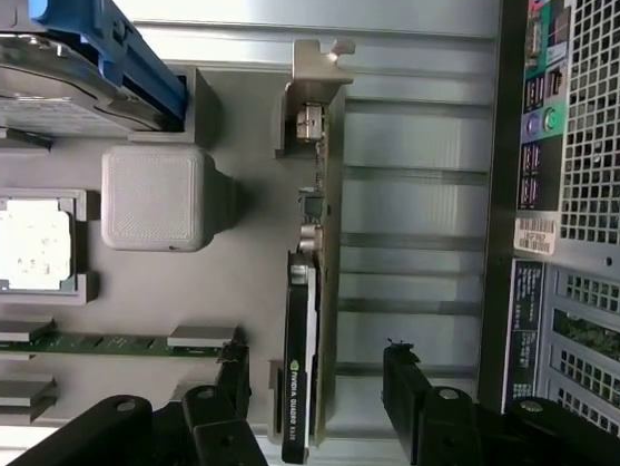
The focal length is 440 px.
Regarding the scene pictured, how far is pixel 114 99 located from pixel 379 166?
0.16 meters

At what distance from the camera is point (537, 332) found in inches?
10.06

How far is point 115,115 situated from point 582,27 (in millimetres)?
209

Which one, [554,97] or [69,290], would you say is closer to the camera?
[554,97]

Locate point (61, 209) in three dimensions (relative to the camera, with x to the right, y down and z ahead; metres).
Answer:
(-0.138, -0.013, 0.237)

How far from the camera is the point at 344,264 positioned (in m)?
0.27

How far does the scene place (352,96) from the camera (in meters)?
0.26

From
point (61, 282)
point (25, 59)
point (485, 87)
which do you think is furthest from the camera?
point (485, 87)

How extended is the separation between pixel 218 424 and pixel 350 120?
206 millimetres

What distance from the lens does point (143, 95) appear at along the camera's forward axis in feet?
0.54

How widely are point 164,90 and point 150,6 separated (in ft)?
0.35

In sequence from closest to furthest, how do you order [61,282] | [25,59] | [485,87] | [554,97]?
[25,59]
[554,97]
[61,282]
[485,87]

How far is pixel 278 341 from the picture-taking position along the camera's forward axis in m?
0.26

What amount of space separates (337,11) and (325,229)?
146mm

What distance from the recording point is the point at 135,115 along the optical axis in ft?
0.59

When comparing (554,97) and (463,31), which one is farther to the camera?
(463,31)

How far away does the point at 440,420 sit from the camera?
9.3cm

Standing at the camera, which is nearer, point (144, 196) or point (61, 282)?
point (144, 196)

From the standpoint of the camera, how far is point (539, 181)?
23.0 cm

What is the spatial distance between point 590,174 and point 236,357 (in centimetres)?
16.7

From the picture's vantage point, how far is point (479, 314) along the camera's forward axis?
27.1cm

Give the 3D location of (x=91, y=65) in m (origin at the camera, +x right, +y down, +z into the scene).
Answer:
(-0.063, -0.048, 0.122)

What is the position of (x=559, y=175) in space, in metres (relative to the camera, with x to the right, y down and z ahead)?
(0.120, -0.028, 0.213)
